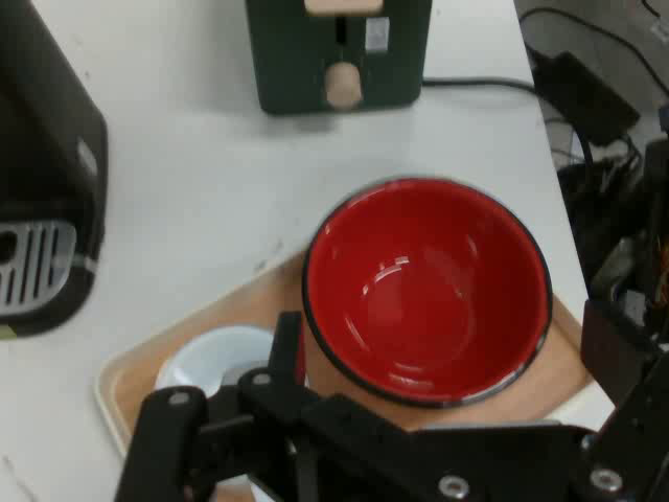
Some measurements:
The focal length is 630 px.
**which one closer to camera, the point at column 167, row 478 or the empty red bowl at pixel column 425, row 288?**
the point at column 167, row 478

**Give an estimate of the distance between the point at column 167, row 478 and the coffee maker at pixel column 48, row 188.**
approximately 39.1 centimeters

**what is distance of the tray at pixel column 130, row 377 to the camera**
approximately 43.3 centimeters

**Please tell me the depth of the coffee maker at pixel column 48, row 188 as seen from the camera.**
approximately 44.4 centimeters

**Which of these two is further from the camera: the point at column 335, row 202, the mug at pixel column 213, row 361?**
the point at column 335, row 202

**quick check: the point at column 494, row 326 or the point at column 268, row 199 closer to cam?**
the point at column 494, row 326

**Quick one: depth of the point at column 225, row 313?**
approximately 45.1 centimeters

